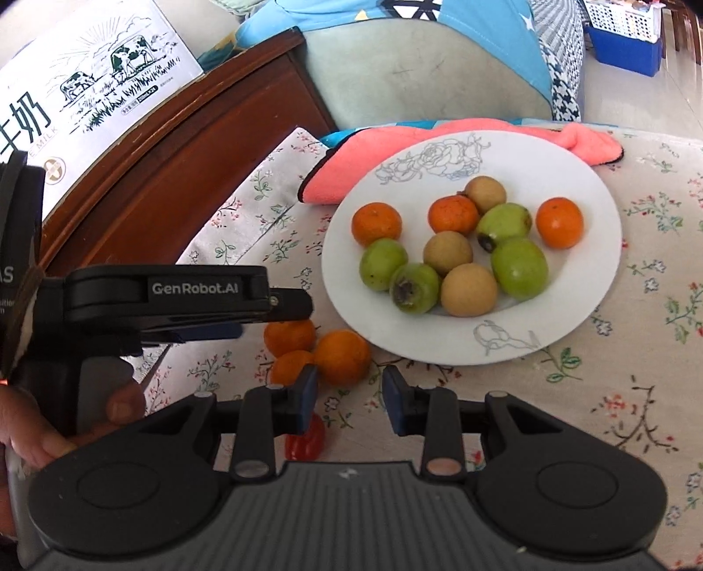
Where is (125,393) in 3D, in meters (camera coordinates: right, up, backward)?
(-0.106, -0.047, -0.124)

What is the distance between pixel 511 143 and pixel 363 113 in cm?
26.9

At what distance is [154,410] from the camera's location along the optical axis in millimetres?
245

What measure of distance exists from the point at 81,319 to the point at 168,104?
28.3cm

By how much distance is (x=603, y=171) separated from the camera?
0.188 m

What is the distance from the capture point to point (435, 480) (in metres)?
0.054

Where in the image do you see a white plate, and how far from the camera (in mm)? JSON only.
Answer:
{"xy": [585, 264], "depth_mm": 143}

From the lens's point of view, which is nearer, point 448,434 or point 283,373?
point 448,434

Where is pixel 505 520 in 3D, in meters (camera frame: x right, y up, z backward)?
(0.026, -0.037, -0.039)

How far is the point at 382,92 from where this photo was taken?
373mm

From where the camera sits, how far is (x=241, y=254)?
1.084ft

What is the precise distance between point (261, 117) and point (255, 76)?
59 mm

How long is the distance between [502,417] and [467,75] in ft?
1.199

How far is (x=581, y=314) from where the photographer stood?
13.0 cm

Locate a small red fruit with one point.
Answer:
[308, 442]

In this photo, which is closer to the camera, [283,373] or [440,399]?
[440,399]

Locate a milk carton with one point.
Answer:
[88, 88]

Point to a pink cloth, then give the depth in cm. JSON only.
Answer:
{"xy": [334, 176], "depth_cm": 28.3}

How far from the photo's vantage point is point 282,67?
358 mm

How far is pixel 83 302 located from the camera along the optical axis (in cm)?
8.5

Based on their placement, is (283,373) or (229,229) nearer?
(283,373)
